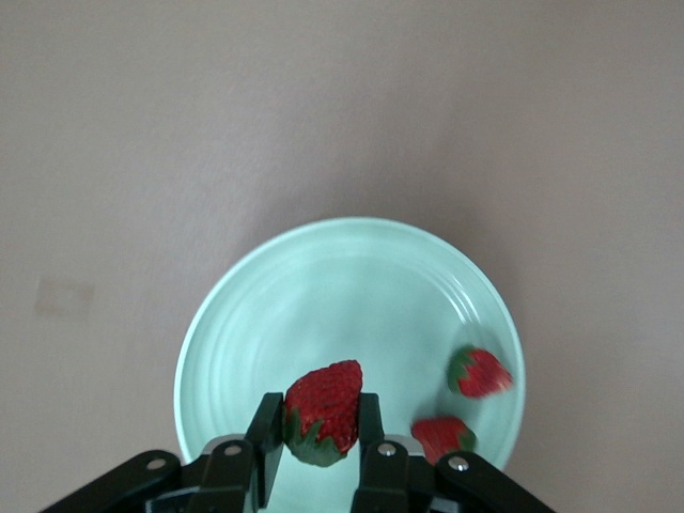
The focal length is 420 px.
Which of these is closer to the viewer: pixel x=253, y=119 or the strawberry at pixel x=323, y=408? Answer: The strawberry at pixel x=323, y=408
If I'm looking through this camera, how far away is the mint-green plate at pixel x=322, y=278? Answer: 9.5 inches
Pixel x=658, y=68 is how far from the camera? Answer: 10.5 inches
Who's closer to the camera, pixel x=32, y=262 or pixel x=653, y=142? Answer: Pixel x=32, y=262
